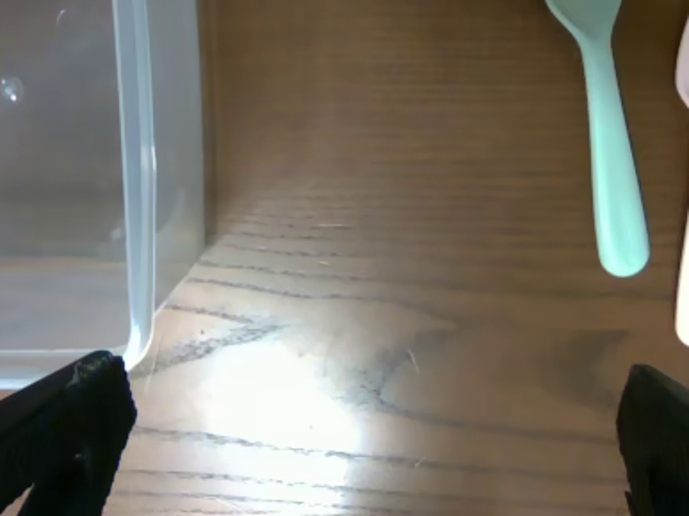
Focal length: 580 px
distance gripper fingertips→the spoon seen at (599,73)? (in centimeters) 20.0 cm
